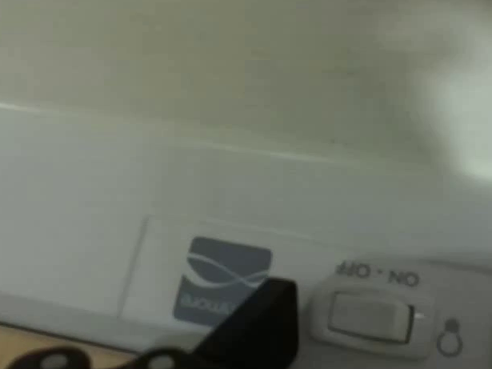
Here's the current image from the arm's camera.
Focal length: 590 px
In top-left-origin pixel coordinates, is the y of the ON-OFF switch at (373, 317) minus the y of the white range hood positive or negative? positive
Reading the objects left to right like words in a sentence, does the ON-OFF switch come after or before the white range hood? before
Tap the white range hood on its side farthest from the ON-OFF switch. Does it scoot right or left as the camera sees it? left
If the image is covered over from the top downward, is the ON-OFF switch hidden before the white range hood? no
